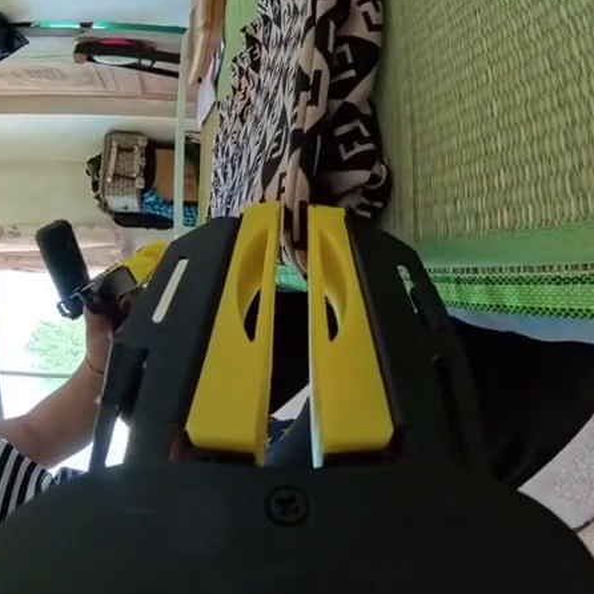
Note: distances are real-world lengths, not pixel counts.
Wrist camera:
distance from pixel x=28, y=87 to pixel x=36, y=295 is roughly 2.13 m
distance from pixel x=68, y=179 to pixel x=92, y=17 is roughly 2.16 m
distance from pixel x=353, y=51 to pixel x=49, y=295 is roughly 3.83 m
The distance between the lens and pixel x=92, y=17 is 1.15 m.
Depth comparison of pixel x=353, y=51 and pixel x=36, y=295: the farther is pixel x=36, y=295.
